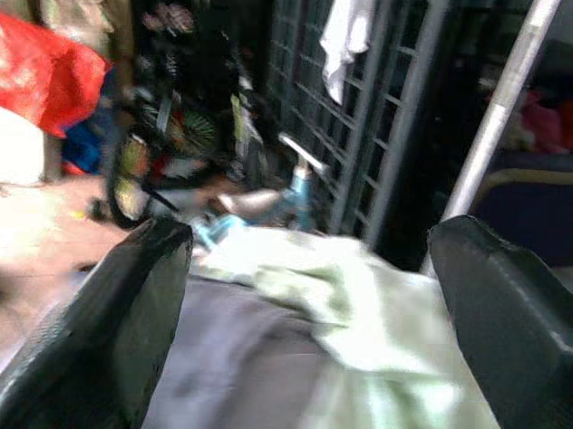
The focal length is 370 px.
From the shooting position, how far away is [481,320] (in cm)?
8.0

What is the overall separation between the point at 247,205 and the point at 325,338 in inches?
37.83

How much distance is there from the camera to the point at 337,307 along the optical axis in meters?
0.241

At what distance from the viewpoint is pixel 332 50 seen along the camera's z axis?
3.855ft

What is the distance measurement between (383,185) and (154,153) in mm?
855

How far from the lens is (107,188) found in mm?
1163

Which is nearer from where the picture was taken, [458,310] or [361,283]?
[458,310]

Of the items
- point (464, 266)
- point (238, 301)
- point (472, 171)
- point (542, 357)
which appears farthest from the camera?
point (472, 171)

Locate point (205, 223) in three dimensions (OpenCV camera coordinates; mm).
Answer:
(-285, 30, 1290)

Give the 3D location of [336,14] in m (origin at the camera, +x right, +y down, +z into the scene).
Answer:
(0.155, -0.615, 1.114)

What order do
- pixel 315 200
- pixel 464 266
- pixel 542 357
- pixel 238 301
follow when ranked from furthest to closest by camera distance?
pixel 315 200 → pixel 238 301 → pixel 464 266 → pixel 542 357

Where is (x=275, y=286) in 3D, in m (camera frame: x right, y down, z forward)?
(-0.008, 0.052, 0.265)

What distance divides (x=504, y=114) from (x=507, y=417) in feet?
3.056

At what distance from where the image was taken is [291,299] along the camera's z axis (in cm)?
25.4

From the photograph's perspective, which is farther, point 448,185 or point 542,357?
point 448,185

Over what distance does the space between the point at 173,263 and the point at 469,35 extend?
1044 millimetres

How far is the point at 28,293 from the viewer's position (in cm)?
106.9

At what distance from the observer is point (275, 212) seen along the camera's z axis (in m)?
1.222

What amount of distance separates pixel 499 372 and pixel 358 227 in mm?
1121

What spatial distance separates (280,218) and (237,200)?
18.6 cm

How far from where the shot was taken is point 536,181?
3.567 ft

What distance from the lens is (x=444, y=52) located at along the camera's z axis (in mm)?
878

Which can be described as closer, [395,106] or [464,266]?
[464,266]
